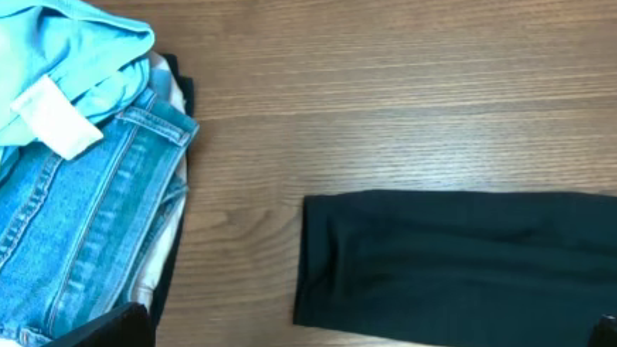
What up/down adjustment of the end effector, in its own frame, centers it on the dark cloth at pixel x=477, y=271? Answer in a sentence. In the gripper's frame, the vertical correction needed to align with the dark cloth at pixel x=477, y=271 is 204 millimeters down.
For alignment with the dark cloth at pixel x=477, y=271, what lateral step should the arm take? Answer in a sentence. The left/right gap between the gripper fingers and the dark cloth at pixel x=477, y=271 measures 97 millimeters to the right.
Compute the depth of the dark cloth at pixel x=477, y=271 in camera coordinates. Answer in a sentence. The estimated depth of the dark cloth at pixel x=477, y=271 from the camera is 429 millimeters.
